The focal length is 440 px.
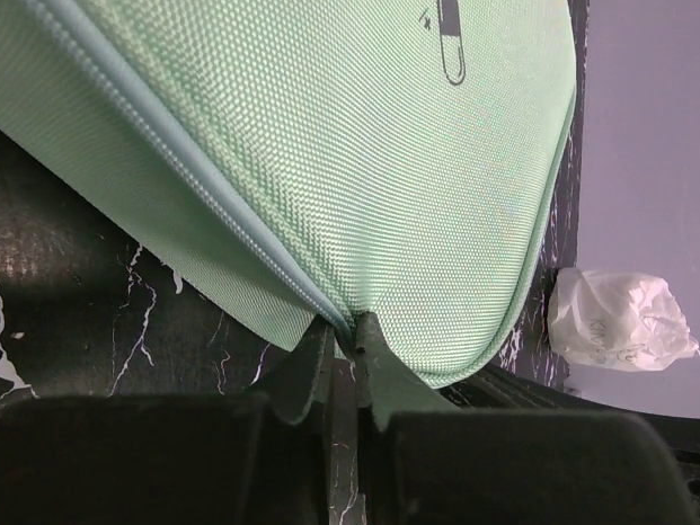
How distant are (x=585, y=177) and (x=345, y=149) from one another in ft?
2.337

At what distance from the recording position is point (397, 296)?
15.4cm

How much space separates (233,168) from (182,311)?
111 mm

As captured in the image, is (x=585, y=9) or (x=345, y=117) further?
(x=585, y=9)

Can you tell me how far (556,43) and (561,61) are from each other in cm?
1.1

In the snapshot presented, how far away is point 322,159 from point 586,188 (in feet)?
2.362

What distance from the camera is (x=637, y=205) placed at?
2.216ft

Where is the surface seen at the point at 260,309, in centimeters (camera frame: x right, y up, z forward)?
(-3.4, -1.8, 17.0)

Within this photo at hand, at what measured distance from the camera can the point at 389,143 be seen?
0.481 ft

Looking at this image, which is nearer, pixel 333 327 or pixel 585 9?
pixel 333 327

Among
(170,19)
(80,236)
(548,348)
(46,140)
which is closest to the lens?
(170,19)

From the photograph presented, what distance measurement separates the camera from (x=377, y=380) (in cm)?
8.7

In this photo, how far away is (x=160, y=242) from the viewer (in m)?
0.158

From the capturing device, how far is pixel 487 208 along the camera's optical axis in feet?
0.634

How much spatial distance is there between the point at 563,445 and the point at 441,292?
141 millimetres

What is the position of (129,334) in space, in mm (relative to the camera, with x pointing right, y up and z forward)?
(-89, -29, 175)

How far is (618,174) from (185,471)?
80.5 cm

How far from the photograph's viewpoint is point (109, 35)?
0.084 meters

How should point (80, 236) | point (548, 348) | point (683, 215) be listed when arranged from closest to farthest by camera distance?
point (80, 236) < point (548, 348) < point (683, 215)

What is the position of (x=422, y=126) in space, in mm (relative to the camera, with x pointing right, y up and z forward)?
(26, 50, 161)

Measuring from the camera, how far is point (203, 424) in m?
0.034

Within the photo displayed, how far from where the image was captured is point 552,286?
59.8 cm
